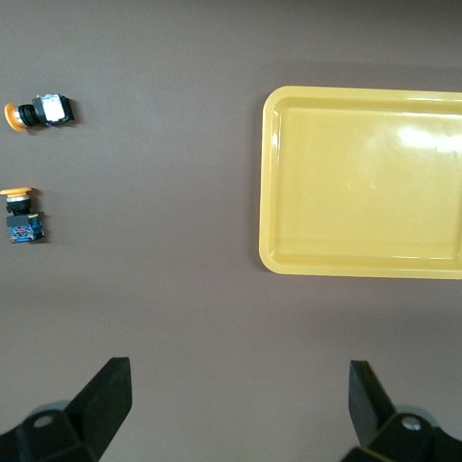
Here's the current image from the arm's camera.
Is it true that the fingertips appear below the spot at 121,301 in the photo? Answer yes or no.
Yes
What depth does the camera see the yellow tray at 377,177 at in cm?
55.2 cm
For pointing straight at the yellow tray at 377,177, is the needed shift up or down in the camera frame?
Up
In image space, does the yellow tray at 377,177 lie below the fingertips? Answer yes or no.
No
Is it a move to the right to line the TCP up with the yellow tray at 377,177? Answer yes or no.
Yes
